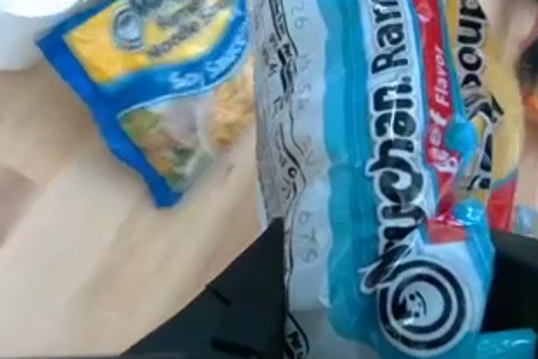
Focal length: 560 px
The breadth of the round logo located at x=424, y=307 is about 0.5 inches.
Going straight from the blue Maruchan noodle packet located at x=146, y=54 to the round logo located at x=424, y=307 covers 10.2 inches.
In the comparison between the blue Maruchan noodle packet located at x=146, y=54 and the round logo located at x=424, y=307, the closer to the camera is the round logo.
